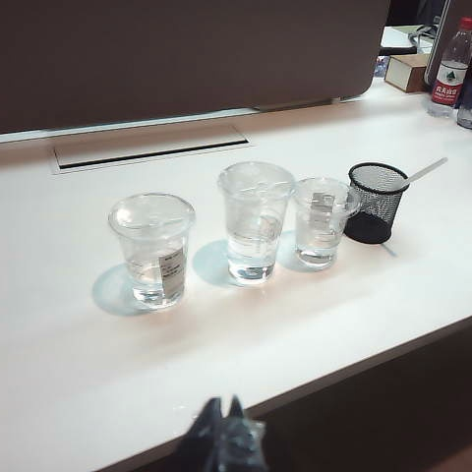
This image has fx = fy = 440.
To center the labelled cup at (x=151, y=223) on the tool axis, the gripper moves 4.9 inches to the left and 5.9 inches down.
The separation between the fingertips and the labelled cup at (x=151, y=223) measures 16.7 inches.
